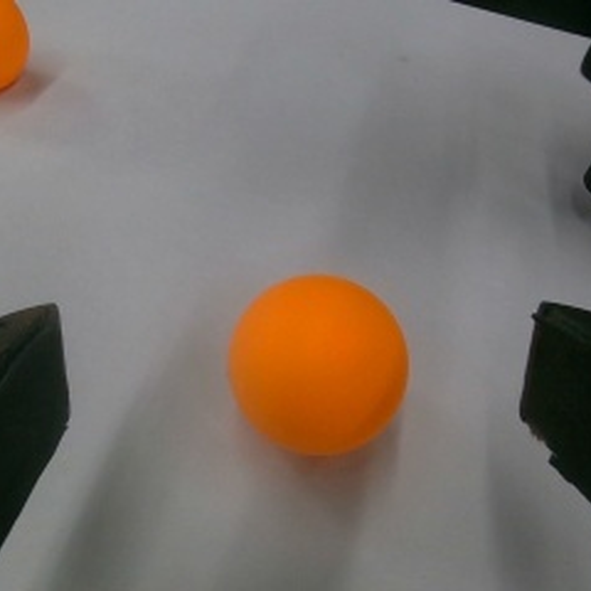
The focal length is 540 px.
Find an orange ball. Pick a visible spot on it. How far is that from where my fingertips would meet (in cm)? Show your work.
Where the fingertips would meet: pixel (284, 331), depth ≈ 11.4 cm
Orange ball: pixel (316, 355), depth ≈ 10.5 cm
Ahead = object depth − fingertip depth = 10.5 − 11.4 = -0.9 cm
Right of the fingertips ≈ 0.6 cm
Down from the fingertips ≈ 0.4 cm
Distance = √(ahead² + right² + down²) = √((-0.9)² + 0.6² + 0.4²) = 1.2 cm
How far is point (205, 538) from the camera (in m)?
0.117
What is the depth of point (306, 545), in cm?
11.9
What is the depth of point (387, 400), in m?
0.111
